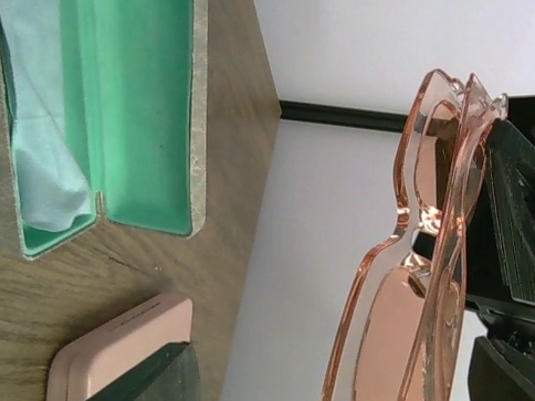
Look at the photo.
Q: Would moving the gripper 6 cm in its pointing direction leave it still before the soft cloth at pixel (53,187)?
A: Yes
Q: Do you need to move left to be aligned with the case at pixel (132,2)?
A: Yes
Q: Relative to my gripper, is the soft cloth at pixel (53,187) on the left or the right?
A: left
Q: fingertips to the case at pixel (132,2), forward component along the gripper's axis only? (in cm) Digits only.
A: 19.3
